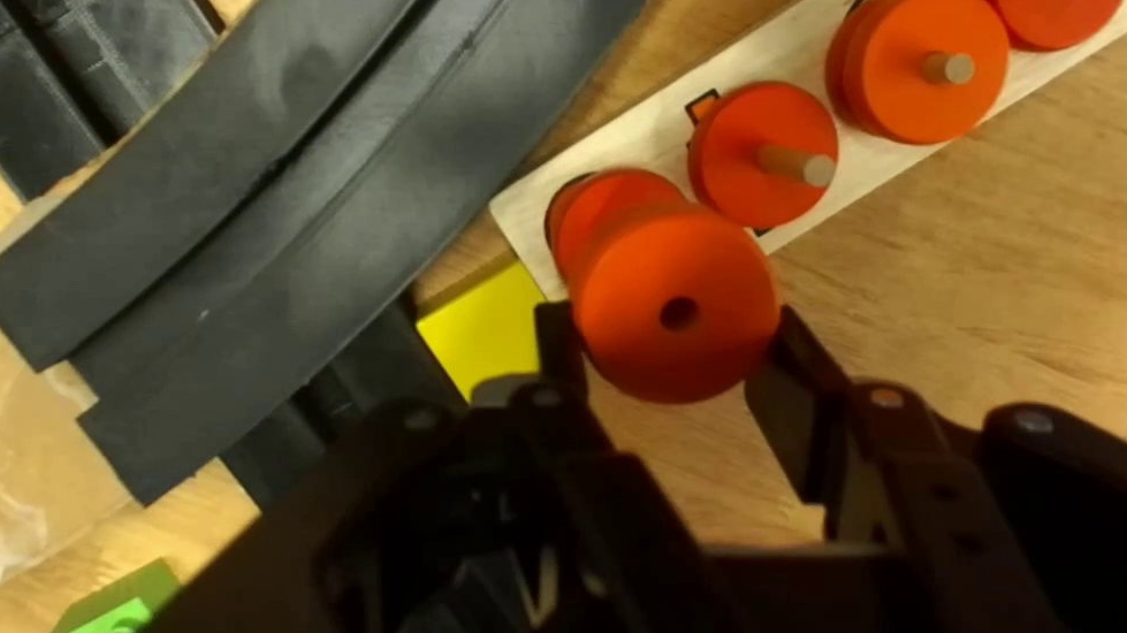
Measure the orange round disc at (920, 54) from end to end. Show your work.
True size ≈ 3.6 cm
Endpoints: (891, 5), (966, 130)
Apparent size = √((966 − 891)² + (130 − 5)²) = 146 px
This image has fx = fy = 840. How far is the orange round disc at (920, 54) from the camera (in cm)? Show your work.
Distance from the camera = focal length × true size / apparent size = 840 × 3.6 / 146 = 20.7 cm
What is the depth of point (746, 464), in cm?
25.5
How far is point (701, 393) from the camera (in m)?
0.156
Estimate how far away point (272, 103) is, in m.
0.178
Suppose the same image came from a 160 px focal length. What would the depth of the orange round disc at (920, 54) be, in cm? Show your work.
Distance from the camera = focal length × true size / apparent size = 160 × 3.6 / 146 = 3.9 cm
